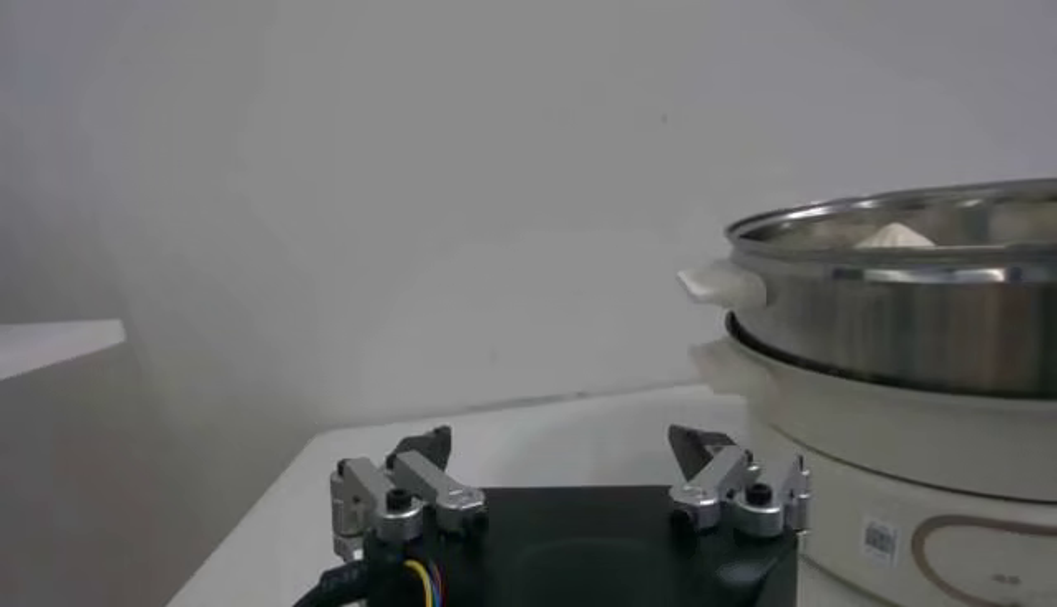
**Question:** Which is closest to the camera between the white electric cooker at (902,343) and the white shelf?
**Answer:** The white electric cooker

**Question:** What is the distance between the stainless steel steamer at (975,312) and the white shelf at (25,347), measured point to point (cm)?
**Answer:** 60.1cm

